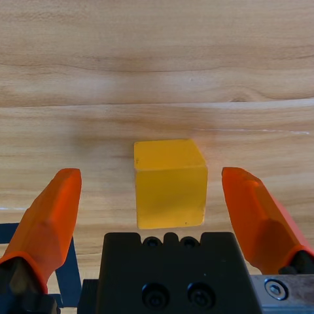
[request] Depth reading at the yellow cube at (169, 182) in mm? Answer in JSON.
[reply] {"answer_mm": 132}
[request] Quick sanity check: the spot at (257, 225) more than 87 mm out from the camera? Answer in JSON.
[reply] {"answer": true}
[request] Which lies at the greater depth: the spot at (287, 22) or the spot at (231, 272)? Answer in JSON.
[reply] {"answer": "spot at (287, 22)"}
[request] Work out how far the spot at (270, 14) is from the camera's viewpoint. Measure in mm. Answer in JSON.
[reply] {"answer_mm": 143}
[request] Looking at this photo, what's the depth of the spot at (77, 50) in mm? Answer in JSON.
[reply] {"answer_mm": 140}
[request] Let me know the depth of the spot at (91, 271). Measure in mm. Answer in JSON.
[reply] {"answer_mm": 213}
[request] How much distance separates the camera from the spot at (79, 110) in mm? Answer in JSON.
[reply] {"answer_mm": 154}
